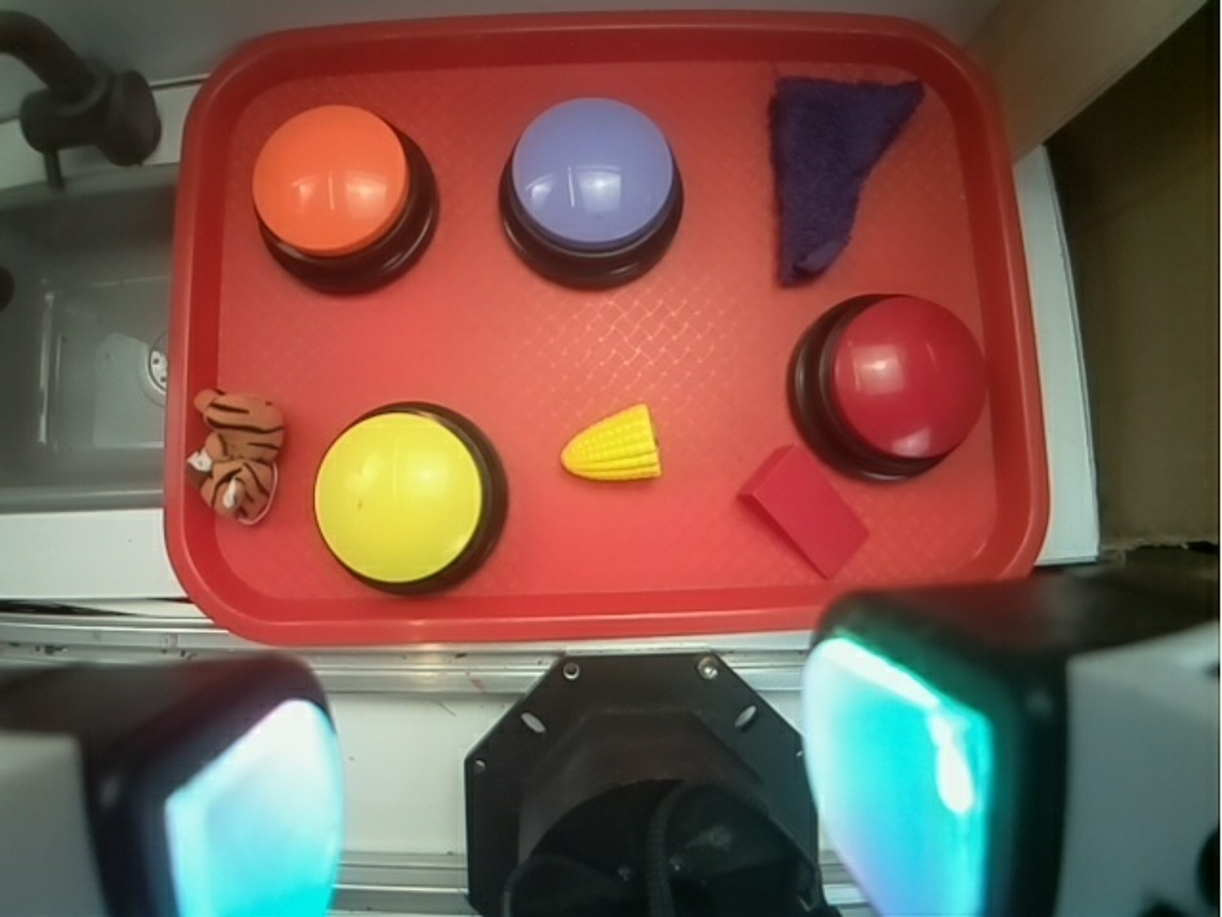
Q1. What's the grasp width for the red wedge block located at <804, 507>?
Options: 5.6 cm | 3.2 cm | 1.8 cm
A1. 3.2 cm

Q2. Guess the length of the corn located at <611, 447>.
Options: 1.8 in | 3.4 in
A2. 1.8 in

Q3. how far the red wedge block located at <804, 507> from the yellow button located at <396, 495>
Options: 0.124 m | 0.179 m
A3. 0.179 m

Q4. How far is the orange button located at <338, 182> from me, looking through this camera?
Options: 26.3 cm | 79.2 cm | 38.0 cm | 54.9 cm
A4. 26.3 cm

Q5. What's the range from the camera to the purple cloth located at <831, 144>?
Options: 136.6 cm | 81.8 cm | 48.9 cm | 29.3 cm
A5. 29.3 cm

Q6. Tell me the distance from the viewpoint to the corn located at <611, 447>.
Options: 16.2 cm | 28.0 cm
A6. 28.0 cm

